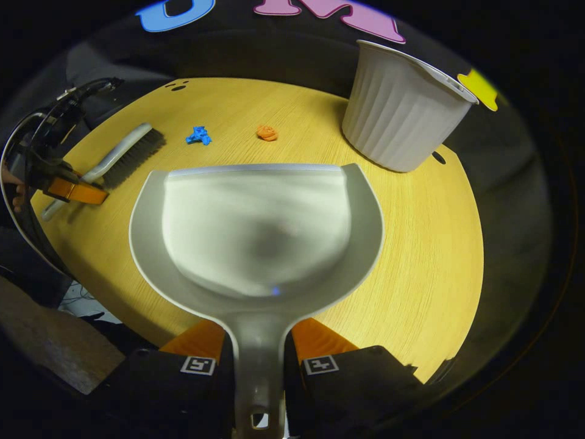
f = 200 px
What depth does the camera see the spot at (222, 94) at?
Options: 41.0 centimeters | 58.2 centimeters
41.0 centimeters
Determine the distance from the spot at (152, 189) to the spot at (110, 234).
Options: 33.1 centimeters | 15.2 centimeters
15.2 centimeters
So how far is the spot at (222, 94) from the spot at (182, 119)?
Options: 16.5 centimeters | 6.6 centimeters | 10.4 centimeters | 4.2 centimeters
16.5 centimeters
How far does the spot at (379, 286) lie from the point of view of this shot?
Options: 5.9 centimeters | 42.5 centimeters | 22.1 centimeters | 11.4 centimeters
22.1 centimeters
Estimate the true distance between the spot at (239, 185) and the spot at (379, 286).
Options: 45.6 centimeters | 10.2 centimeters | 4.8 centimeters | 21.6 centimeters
21.6 centimeters
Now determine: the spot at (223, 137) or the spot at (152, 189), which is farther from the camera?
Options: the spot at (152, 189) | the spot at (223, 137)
the spot at (223, 137)
